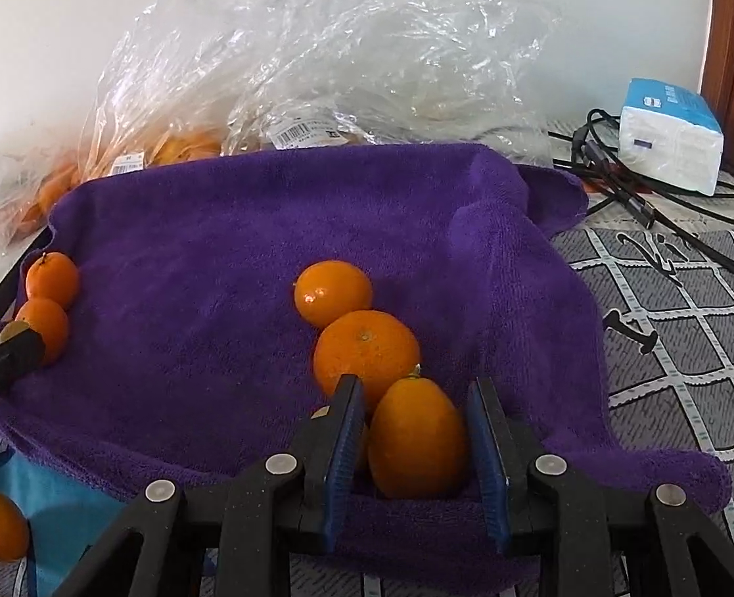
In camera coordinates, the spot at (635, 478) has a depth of 8 centimetres.
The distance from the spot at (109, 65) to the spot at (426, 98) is 32 centimetres.
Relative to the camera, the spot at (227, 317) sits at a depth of 19 centimetres.
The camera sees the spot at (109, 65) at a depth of 29 centimetres.
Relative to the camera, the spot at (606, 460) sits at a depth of 9 centimetres.
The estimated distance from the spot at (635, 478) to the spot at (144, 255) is 28 centimetres.
